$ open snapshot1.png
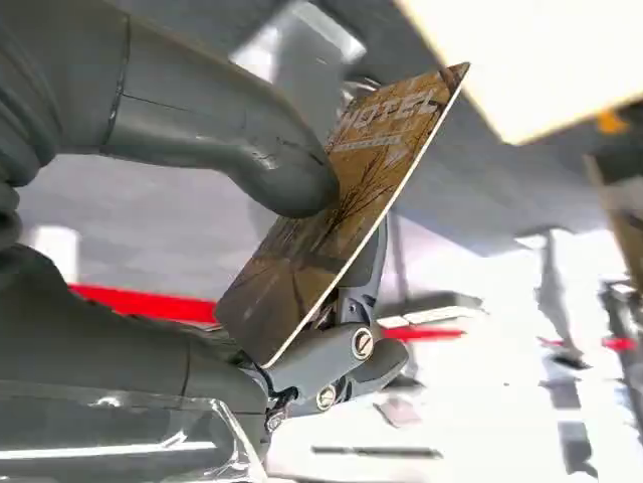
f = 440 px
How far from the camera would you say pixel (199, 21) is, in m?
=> 1.23 m
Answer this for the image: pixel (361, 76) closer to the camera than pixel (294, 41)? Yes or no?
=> No
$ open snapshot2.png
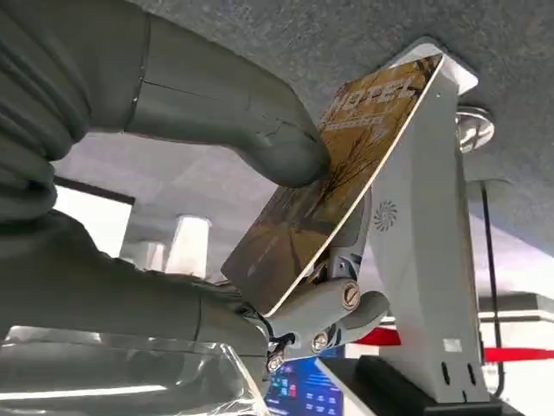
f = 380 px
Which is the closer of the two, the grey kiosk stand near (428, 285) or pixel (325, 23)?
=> The grey kiosk stand near (428, 285)
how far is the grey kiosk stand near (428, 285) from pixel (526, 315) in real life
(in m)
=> 4.62 m
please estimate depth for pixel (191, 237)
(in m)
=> 2.81 m
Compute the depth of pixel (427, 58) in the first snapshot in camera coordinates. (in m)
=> 1.45 m
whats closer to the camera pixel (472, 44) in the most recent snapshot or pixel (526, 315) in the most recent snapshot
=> Pixel (472, 44) in the most recent snapshot
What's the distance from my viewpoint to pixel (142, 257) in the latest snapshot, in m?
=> 3.70 m
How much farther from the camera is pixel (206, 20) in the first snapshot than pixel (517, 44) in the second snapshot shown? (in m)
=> 0.19 m
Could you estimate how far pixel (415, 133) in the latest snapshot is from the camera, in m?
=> 1.04 m
